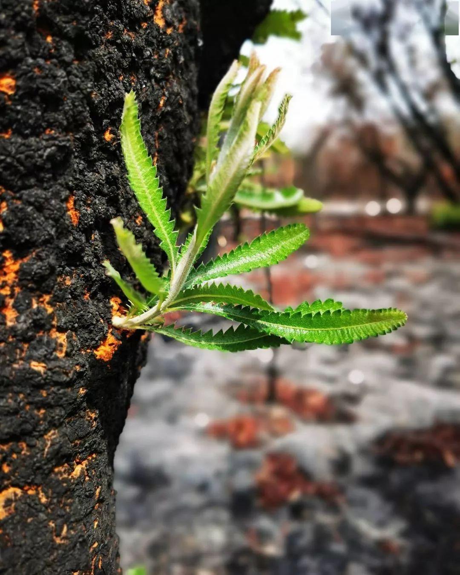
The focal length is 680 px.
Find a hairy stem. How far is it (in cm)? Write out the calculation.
Pixel: (172, 291)
Opposite edges: (131, 327), (198, 244)
Size in the image = √((198 − 131)² + (327 − 244)²) = 107 px
Real size ≈ 3.8 cm
Distance = focal length × real size / size in the image = 680 × 3.8 / 107 = 24.1 cm
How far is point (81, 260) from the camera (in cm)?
24.4
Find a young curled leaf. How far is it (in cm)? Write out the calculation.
Pixel: (145, 178)
Opposite edges: (126, 93), (173, 271)
Size in the image = √((173 − 126)² + (271 − 93)²) = 184 px
Real size ≈ 6.5 cm
Distance = focal length × real size / size in the image = 680 × 6.5 / 184 = 24.0 cm
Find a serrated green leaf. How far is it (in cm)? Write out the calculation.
Pixel: (313, 323)
Opposite edges: (183, 309), (402, 324)
Size in the image = √((402 − 183)² + (324 − 309)²) = 220 px
Real size ≈ 8.1 cm
Distance = focal length × real size / size in the image = 680 × 8.1 / 220 = 25.0 cm
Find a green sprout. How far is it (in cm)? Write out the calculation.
Pixel: (239, 259)
Opposite edges: (131, 91), (269, 346)
Size in the image = √((269 − 131)² + (346 − 91)²) = 290 px
Real size ≈ 10.6 cm
Distance = focal length × real size / size in the image = 680 × 10.6 / 290 = 24.9 cm
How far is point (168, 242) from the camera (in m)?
0.25
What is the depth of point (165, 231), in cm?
24.8
